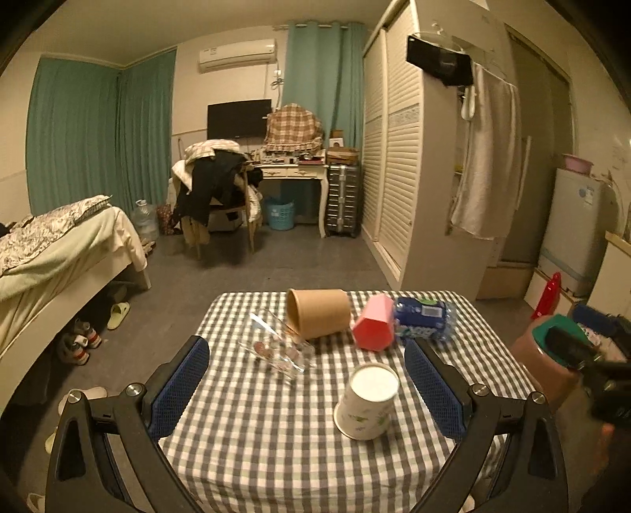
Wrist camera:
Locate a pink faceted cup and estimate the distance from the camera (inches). (374, 328), 13.8 inches
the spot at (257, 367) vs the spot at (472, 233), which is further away The spot at (472, 233).
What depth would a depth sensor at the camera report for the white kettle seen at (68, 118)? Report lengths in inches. Not in this picture.
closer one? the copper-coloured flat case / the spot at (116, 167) Not found.
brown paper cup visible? Yes.
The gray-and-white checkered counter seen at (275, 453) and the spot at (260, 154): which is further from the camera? The spot at (260, 154).
